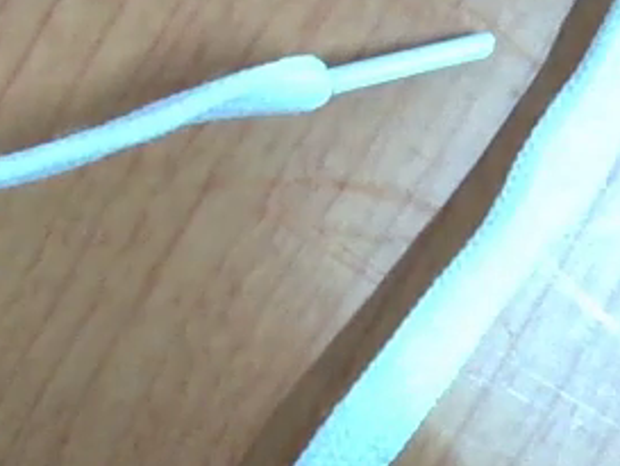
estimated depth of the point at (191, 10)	9 centimeters
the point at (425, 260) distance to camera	10 centimeters
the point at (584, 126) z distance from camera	10 centimeters
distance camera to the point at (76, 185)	9 centimeters
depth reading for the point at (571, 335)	10 centimeters
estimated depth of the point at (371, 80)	9 centimeters
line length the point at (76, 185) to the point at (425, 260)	4 centimeters
